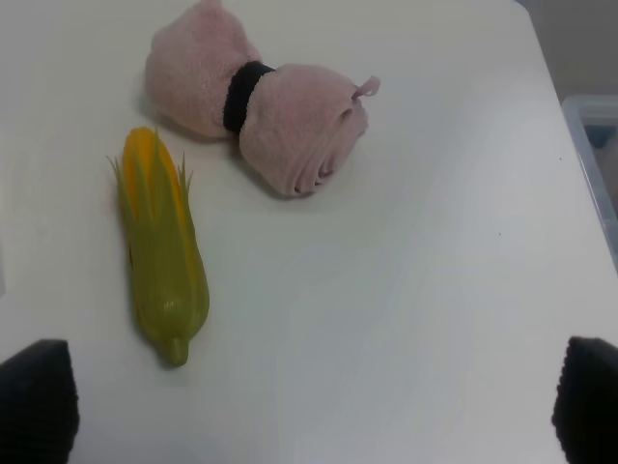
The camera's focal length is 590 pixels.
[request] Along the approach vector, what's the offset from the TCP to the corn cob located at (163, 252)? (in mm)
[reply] 258
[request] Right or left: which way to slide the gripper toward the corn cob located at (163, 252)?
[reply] left
